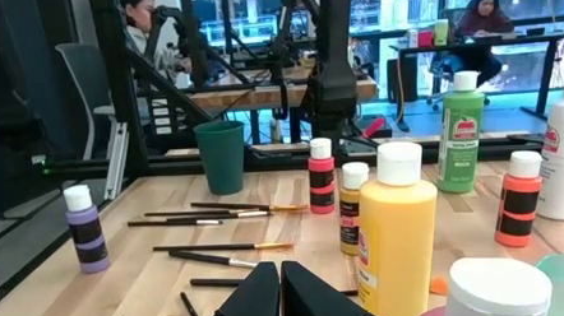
### If something moved straight from the lens to each object at the same pace, which trip, to the tall yellow bottle at (x=397, y=196) or the purple bottle at (x=83, y=213), would be slower?
The purple bottle.

### Suppose the purple bottle at (x=83, y=213) and the tall yellow bottle at (x=397, y=196) were aligned directly in front of the lens, one behind the other. Which would hide the other, the purple bottle at (x=83, y=213) or the tall yellow bottle at (x=397, y=196)?
The tall yellow bottle.

### Which side of the purple bottle at (x=83, y=213), left or right in the camera view, faces away from the tall yellow bottle at (x=397, y=196)?
Left.

### Suppose someone pokes the purple bottle at (x=83, y=213) so it slides left in the picture; does it go toward the centre or away from the centre of the frame?
Away from the centre.

### If the wrist turned the camera away from the tall yellow bottle at (x=397, y=196), would it be turning left or right?
Left.

